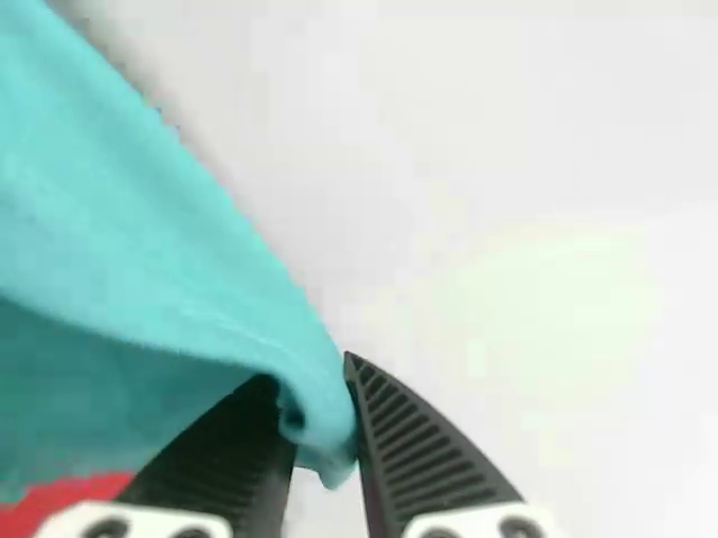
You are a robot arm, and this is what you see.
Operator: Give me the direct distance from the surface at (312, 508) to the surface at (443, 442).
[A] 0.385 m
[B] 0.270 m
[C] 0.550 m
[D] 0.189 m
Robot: C
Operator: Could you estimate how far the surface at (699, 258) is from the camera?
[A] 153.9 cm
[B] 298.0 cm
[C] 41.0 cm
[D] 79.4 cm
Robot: C
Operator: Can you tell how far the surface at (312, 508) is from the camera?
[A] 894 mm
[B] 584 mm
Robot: B
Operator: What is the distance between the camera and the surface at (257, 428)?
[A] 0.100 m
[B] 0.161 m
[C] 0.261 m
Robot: A
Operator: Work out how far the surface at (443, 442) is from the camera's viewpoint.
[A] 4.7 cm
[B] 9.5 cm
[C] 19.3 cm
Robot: B
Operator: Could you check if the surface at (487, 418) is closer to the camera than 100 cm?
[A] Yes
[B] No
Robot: A
